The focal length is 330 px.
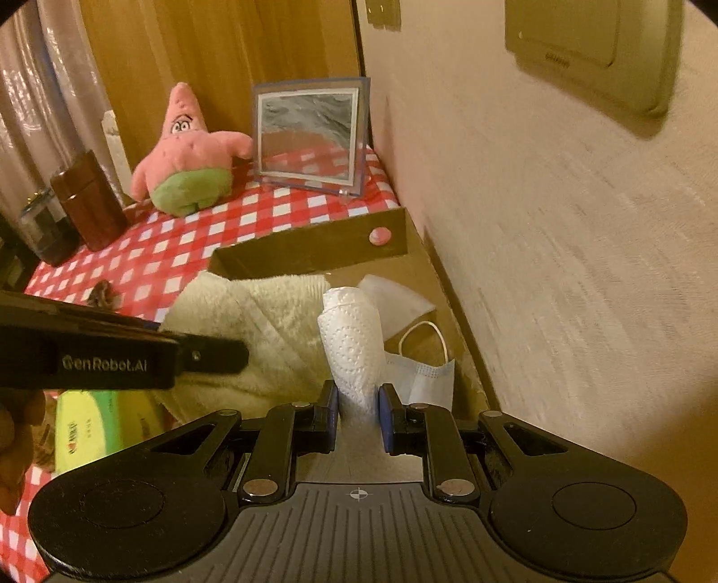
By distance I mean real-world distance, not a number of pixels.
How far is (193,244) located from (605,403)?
20.37 inches

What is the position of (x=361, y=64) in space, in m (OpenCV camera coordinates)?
(0.008, -0.449, 0.496)

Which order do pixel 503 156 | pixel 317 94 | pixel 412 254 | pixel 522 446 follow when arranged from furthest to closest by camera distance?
pixel 317 94, pixel 412 254, pixel 503 156, pixel 522 446

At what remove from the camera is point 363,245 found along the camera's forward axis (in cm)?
36.2

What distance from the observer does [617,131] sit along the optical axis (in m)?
0.066

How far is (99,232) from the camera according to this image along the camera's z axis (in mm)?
507

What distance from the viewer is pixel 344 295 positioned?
14.6cm

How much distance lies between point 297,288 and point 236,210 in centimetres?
37.9

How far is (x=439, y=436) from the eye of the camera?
0.073m

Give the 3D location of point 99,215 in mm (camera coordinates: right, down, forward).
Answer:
(-498, -183, 491)

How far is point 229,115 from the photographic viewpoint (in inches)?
20.91

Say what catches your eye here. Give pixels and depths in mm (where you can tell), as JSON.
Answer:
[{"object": "framed mirror", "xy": [311, 136]}, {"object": "brown jar", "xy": [87, 199], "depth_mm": 453}, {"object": "green packet", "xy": [103, 425], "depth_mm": 194}, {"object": "cream towel", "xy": [265, 327], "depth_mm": 179}, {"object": "box", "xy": [313, 249], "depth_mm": 355}, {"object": "white face mask", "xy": [422, 372], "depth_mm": 250}]

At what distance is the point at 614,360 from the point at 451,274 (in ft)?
0.657

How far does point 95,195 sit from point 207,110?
268 mm

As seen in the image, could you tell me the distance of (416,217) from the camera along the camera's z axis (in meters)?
0.383

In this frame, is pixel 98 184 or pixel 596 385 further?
pixel 98 184

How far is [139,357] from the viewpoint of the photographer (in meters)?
0.096

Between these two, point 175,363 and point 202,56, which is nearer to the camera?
point 175,363
